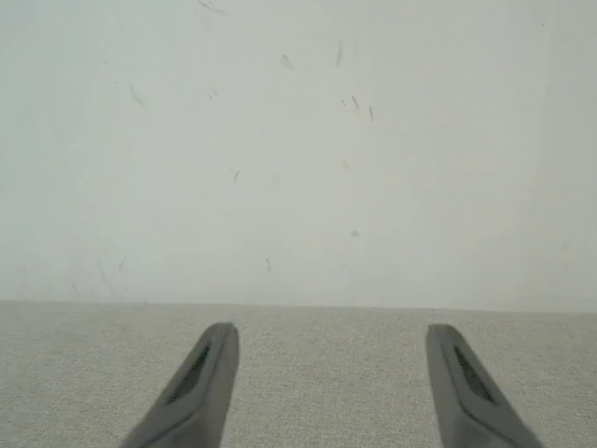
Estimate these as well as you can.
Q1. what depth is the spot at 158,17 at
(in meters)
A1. 0.622

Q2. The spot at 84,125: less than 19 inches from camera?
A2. No.

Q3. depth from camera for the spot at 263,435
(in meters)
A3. 0.319

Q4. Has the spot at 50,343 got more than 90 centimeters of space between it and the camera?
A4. No.

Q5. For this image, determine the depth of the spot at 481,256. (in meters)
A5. 0.623

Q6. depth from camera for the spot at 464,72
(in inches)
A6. 22.0

